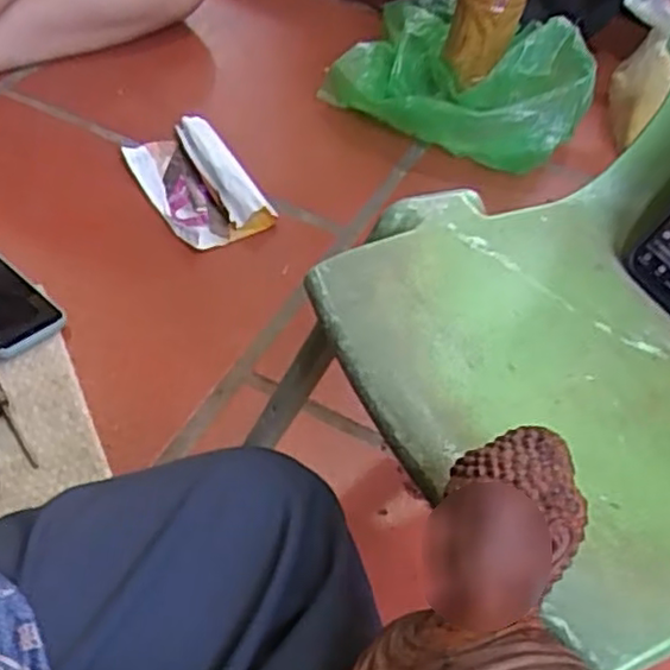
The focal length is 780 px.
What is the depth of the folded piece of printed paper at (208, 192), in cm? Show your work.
Edges: (181, 118), (265, 231)
Physical size ≈ 16.2 cm
Apparent size = √((265 - 181)² + (231 - 118)²) = 141 px
Distance from the camera = focal length × physical size / apparent size = 780 × 16.2 / 141 = 89.6 cm
